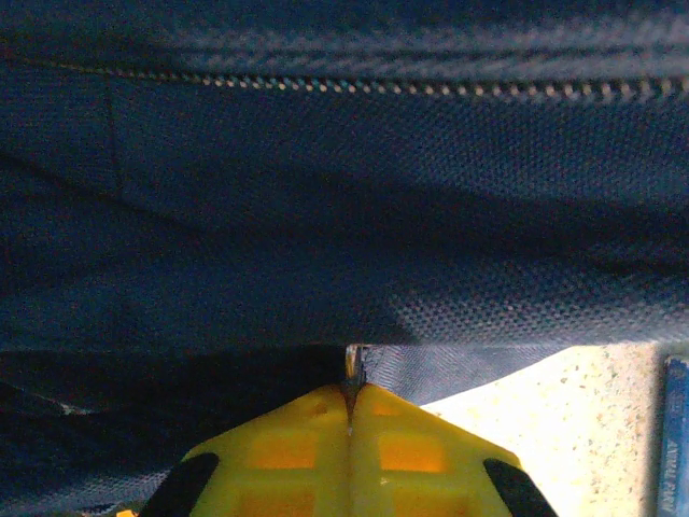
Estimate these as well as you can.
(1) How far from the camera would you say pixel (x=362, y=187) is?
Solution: 7.8 centimeters.
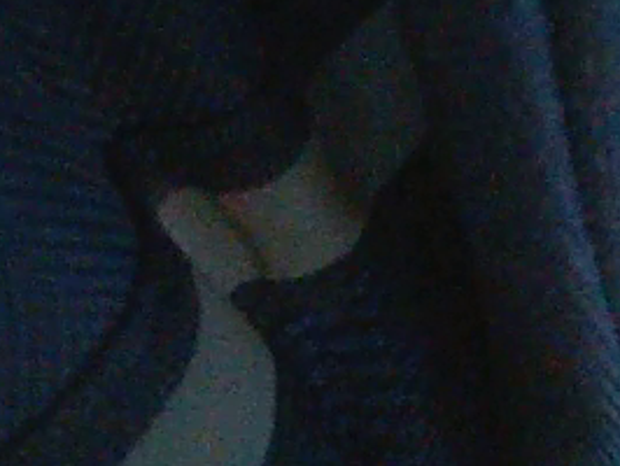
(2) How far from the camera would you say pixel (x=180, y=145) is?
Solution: 6.2 centimeters.
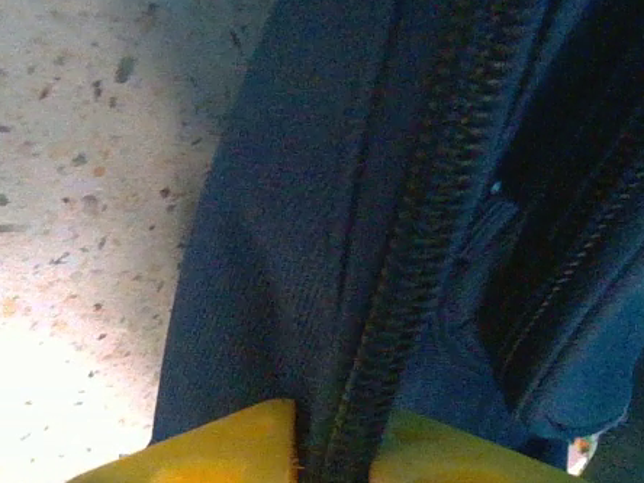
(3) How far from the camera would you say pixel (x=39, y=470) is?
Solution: 13.4 centimeters.
